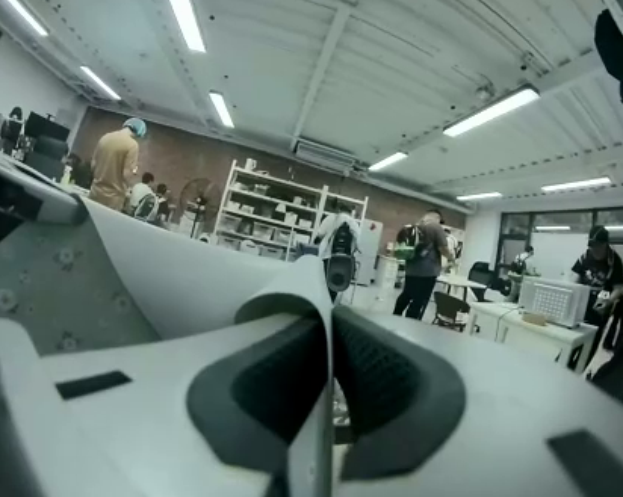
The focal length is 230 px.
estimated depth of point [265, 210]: 4.68 m
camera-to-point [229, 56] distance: 2.14 m
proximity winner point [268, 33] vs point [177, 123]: point [268, 33]
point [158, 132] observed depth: 4.39 m
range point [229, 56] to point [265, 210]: 2.97 m
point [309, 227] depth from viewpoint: 4.80 m
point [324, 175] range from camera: 5.06 m
